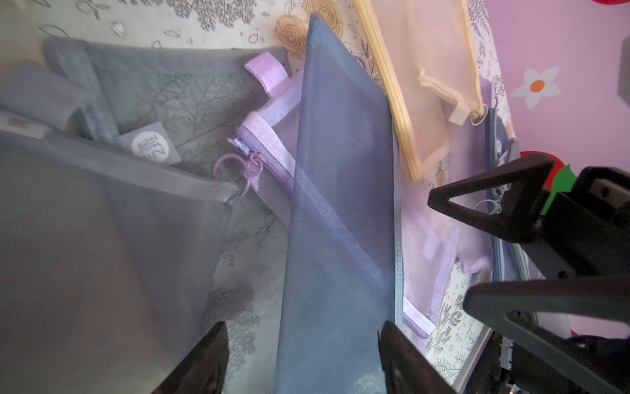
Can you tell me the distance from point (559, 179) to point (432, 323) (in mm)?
431

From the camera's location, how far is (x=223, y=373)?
0.284 feet

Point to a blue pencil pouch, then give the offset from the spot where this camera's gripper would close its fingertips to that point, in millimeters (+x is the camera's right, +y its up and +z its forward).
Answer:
(340, 204), offset (22, 50, 51)

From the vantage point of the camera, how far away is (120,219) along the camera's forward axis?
4.11 inches

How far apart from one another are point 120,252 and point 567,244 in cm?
26.1

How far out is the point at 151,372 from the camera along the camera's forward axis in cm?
10.7

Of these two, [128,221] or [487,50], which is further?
[487,50]

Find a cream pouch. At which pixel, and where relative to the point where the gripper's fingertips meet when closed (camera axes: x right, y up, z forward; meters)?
(433, 61), offset (0.125, 0.183, 0.123)

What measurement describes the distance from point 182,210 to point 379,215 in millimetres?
133

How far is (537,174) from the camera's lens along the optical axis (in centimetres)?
14.5

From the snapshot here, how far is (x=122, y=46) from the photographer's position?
0.11 meters

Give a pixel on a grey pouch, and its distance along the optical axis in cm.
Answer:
(102,238), 10.1 cm

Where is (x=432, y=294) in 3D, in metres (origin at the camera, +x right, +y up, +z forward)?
(0.129, -0.086, 0.226)

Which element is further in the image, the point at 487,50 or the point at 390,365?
the point at 487,50

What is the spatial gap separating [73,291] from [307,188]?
0.12 meters

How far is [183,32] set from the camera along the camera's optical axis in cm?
12.5

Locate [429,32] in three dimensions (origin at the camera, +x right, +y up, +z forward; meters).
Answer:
(0.124, 0.164, 0.224)

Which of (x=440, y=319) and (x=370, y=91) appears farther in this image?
(x=440, y=319)

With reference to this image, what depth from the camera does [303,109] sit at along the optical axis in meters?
0.13

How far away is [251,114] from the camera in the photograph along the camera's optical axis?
113 millimetres

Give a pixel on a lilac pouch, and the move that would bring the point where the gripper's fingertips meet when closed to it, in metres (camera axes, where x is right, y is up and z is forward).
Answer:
(273,136), offset (-0.018, 0.084, 0.020)
